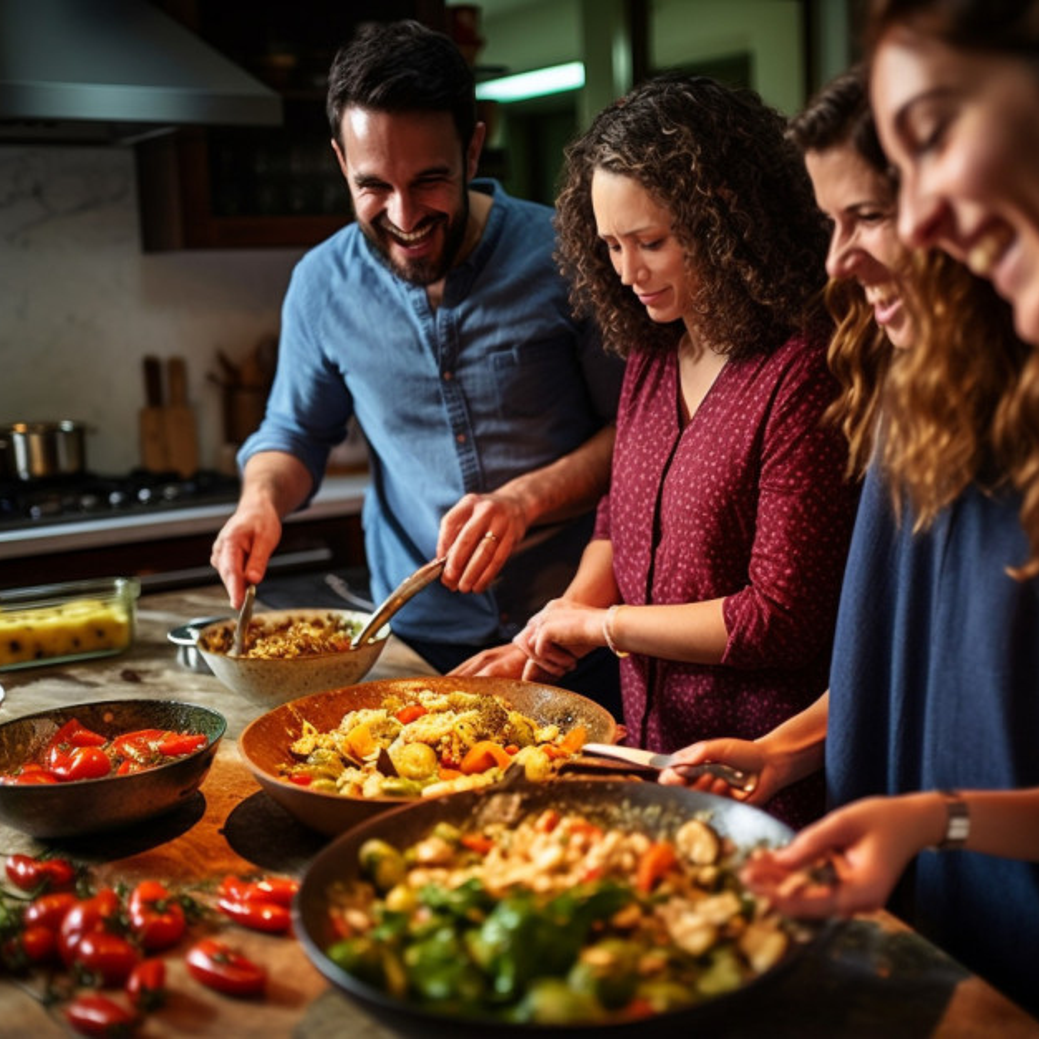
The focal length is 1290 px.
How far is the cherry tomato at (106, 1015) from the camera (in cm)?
112.3
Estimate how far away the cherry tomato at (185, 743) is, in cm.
166.3
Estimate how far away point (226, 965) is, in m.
1.193
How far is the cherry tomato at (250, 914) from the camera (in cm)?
130.4
